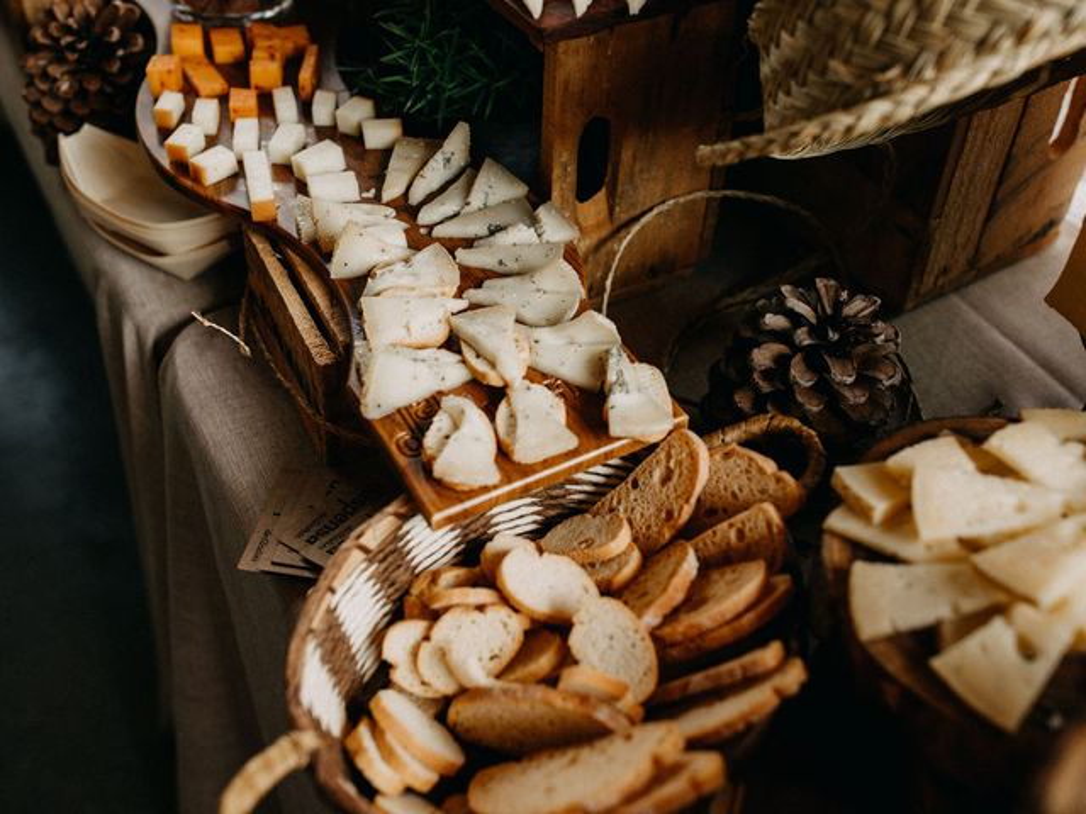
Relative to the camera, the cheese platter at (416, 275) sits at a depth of 0.978 m.
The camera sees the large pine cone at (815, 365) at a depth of 0.956 m.
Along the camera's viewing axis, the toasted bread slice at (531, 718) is 0.815 m out.
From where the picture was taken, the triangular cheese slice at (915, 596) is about 0.770 m away.
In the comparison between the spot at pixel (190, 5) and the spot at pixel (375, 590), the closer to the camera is the spot at pixel (375, 590).
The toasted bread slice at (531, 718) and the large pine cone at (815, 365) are 0.284 m apart.
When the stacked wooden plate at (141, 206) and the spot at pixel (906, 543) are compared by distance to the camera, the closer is the spot at pixel (906, 543).
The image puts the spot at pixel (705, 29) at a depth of 1.026 m.
